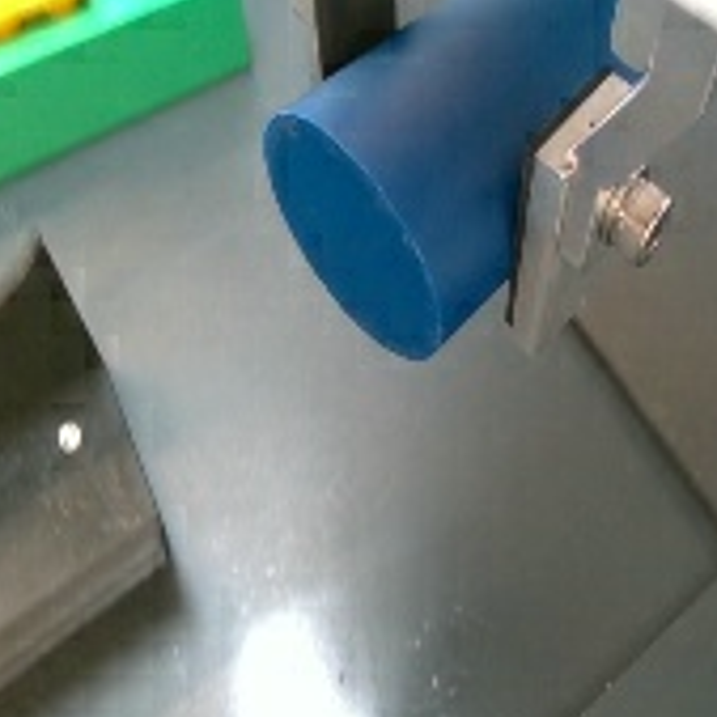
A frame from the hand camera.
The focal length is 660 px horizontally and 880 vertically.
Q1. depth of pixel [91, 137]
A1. 40.2cm

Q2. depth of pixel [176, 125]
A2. 40.6cm

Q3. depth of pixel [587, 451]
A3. 30.1cm

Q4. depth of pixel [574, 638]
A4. 26.7cm

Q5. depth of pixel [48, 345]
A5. 30.5cm

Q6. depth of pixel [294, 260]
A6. 35.7cm

